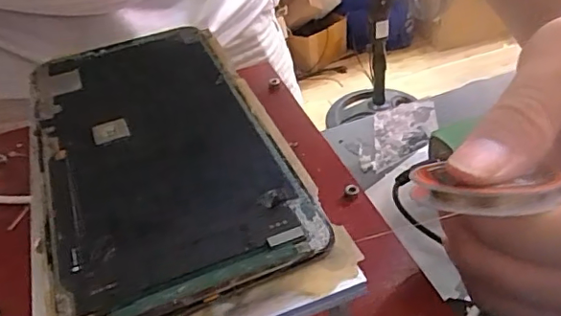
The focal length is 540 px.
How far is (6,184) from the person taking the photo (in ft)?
0.871

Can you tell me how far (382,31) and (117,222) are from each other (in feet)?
4.573

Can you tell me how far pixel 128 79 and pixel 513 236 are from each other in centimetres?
15.3

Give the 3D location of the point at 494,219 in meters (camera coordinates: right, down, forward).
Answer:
(0.068, 0.020, 0.168)

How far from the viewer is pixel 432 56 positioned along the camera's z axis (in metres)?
1.996

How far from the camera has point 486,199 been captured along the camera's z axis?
0.168 m

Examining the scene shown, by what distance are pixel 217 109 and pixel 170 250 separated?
6.7cm

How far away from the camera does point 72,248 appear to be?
0.149 metres

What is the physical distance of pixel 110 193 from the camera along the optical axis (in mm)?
164

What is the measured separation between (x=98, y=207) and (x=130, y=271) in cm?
2.9

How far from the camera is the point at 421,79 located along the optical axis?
201.0cm

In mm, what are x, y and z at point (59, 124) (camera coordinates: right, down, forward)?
(-79, -12, 196)

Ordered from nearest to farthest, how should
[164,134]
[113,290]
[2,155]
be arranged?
[113,290] → [164,134] → [2,155]

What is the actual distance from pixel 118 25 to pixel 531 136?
0.384 meters

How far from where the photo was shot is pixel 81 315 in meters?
0.133

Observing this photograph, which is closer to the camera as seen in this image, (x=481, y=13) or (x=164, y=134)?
(x=164, y=134)

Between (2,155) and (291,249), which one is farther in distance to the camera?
(2,155)

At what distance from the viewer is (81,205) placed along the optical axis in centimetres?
16.2

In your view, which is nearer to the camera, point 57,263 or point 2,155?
point 57,263

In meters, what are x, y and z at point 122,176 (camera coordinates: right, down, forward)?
(-0.050, 0.006, 0.170)

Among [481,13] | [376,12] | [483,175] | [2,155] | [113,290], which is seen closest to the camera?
[113,290]

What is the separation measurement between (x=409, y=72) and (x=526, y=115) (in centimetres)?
192.4

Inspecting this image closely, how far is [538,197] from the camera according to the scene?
0.171 metres
